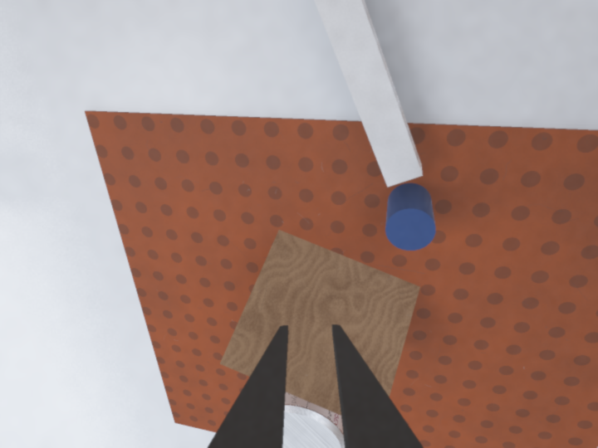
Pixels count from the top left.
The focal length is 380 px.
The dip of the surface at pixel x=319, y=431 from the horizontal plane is 0 degrees.
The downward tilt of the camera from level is 58 degrees.
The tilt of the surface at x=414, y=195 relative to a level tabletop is 90 degrees.
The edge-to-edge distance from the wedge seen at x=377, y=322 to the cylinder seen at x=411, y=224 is 43 mm.
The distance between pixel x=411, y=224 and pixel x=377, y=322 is 84 mm.
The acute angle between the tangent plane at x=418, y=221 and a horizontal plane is 0 degrees.
